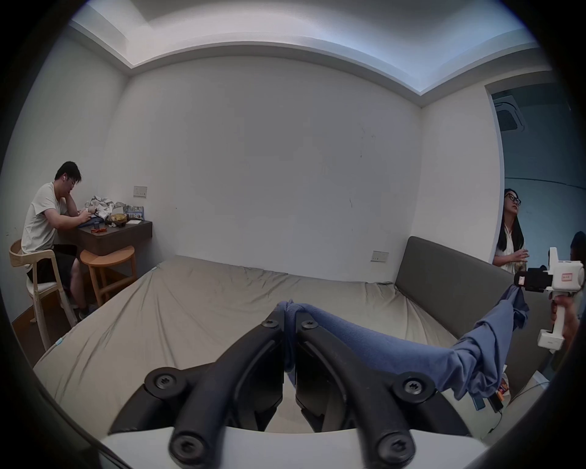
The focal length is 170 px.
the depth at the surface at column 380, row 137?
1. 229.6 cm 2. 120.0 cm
2. 120.0 cm
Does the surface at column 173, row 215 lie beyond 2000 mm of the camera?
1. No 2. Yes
1. No
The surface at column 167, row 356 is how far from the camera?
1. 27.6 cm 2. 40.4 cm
2. 40.4 cm
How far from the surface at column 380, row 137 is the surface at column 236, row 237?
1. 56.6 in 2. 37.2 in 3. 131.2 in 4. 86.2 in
1. 56.6 in
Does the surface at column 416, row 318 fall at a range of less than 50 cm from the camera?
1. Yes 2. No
2. No
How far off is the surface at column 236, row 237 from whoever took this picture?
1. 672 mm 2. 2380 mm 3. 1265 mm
3. 1265 mm
